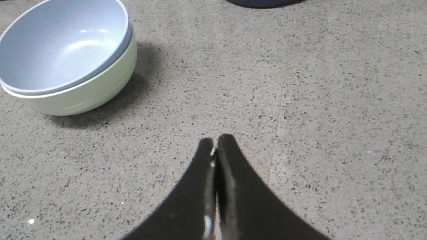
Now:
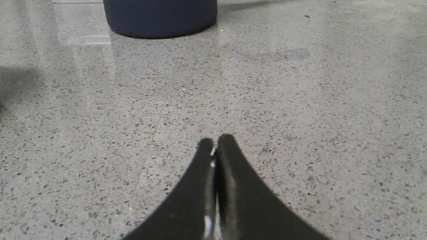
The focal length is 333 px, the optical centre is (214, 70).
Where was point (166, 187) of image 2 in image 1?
[293, 186]
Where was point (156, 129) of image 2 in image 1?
[278, 123]
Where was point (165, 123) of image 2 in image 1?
[284, 117]
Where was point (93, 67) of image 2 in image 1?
[212, 45]
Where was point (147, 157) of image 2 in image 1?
[273, 153]
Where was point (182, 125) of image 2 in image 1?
[301, 120]
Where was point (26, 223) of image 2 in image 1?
hidden
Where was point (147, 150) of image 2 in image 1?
[272, 145]
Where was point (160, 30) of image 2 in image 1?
[270, 0]
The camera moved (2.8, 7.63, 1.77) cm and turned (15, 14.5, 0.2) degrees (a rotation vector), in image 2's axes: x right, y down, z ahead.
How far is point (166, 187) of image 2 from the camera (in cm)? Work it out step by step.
Same point in image 1: (293, 186)
Lens distortion: small
Without the rotation = (293, 186) rotated by (-15, -14.5, -0.2) degrees = (212, 291)
Disparity in y = 291 - 187 = 104 px
Pixels from centre = 291 - 70 = 221 px
Depth = (focal length * move down - pixels from centre * move ahead) / disparity = (333 * 7.63 - 221 * 1.77) / 104 = (2540.79 - 391.17) / 104 = 2149.62 / 104 = 20.7 cm
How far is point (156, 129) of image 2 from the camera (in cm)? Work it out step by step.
Same point in image 1: (278, 123)
Lens distortion: small
Without the rotation = (278, 123) rotated by (-15, -14.5, -0.2) degrees = (194, 217)
Disparity in y = 217 - 129 = 88 px
Pixels from centre = 217 - 70 = 147 px
Depth = (focal length * move down - pixels from centre * move ahead) / disparity = (333 * 7.63 - 147 * 1.77) / 88 = (2540.79 - 260.19) / 88 = 2280.6 / 88 = 25.9 cm
